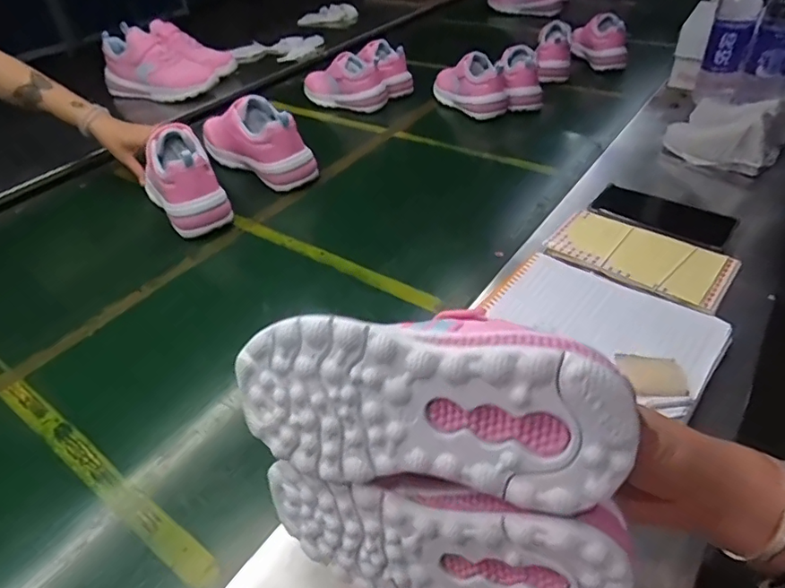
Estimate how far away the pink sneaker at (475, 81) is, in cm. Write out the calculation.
Opposite edges: (432, 87), (506, 87)
True size across the view ≈ 14.2 cm
Apparent size = 506 - 432 = 74 px
Focal length ≈ 520 px
Depth = focal length × true size / apparent size = 520 × 14.2 / 74 = 99.8 cm
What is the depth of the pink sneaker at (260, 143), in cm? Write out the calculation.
Opposite edges: (233, 102), (291, 190)
True size across the view ≈ 17.4 cm
Apparent size = √((291 - 233)² + (190 - 102)²) = 105 px
Depth = focal length × true size / apparent size = 520 × 17.4 / 105 = 86.2 cm
